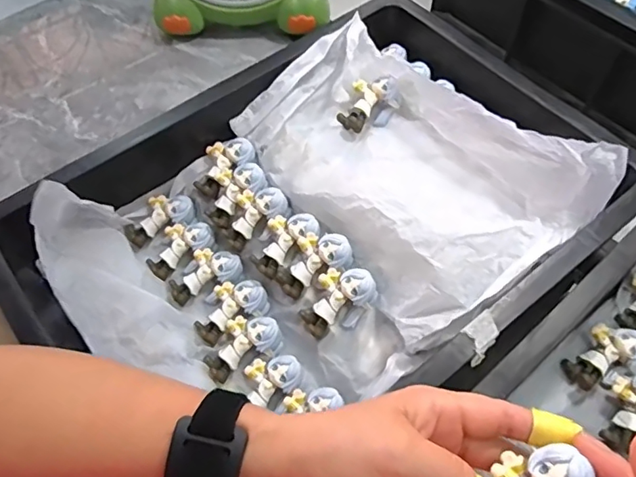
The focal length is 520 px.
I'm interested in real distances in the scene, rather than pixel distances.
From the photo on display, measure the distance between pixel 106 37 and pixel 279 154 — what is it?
1.239ft

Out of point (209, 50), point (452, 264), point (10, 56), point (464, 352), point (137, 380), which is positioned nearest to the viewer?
point (137, 380)

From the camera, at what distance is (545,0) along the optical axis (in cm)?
49.3

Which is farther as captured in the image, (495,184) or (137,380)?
(495,184)

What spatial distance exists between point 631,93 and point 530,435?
15.04 inches

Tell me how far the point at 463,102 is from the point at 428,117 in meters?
0.045

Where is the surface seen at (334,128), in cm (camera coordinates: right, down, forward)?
(1.4, -9.9, 46.5)

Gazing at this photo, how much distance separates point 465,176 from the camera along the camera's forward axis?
0.420 m

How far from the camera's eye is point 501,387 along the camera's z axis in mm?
321

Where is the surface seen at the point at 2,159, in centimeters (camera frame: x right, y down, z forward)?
(-35.6, -9.0, 57.0)

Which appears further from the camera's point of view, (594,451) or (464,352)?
(464,352)

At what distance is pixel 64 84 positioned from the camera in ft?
2.050

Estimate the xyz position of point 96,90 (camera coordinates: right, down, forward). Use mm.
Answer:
(-268, -180, 615)

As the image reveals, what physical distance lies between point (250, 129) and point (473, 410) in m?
0.315

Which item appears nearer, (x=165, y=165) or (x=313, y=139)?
(x=313, y=139)

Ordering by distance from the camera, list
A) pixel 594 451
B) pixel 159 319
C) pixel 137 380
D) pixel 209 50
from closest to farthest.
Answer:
pixel 594 451 → pixel 137 380 → pixel 159 319 → pixel 209 50

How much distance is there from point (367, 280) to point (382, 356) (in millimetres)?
58

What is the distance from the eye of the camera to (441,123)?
0.423 m

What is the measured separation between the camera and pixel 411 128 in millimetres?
458

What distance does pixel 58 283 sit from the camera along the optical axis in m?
0.381

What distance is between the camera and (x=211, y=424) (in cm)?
24.9

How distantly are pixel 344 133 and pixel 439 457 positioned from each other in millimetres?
304

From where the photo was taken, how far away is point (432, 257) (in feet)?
1.197
